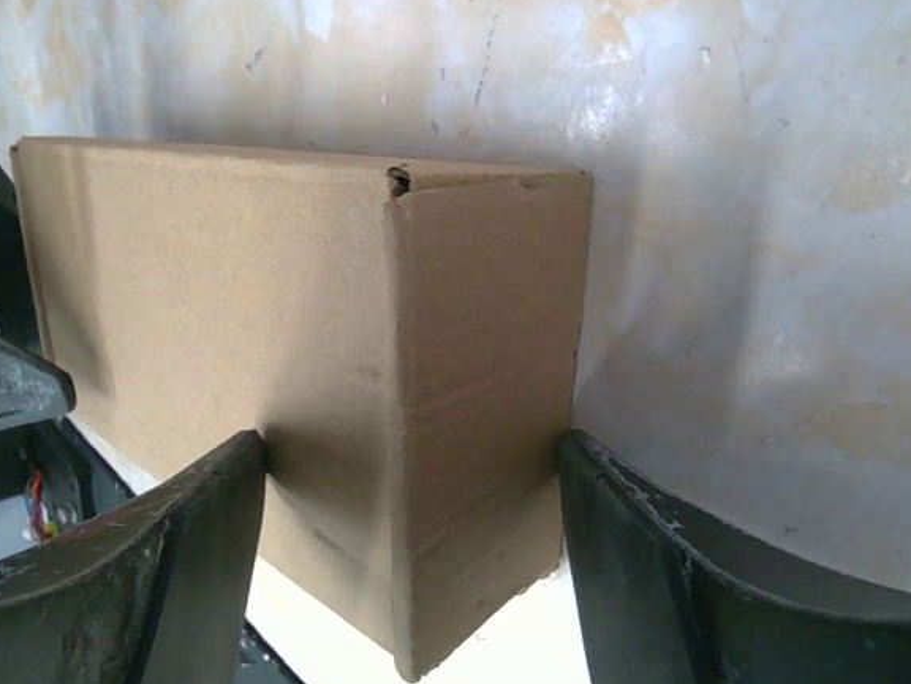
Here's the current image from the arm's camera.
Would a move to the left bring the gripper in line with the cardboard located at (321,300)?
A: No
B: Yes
B
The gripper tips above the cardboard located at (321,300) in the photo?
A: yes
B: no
B
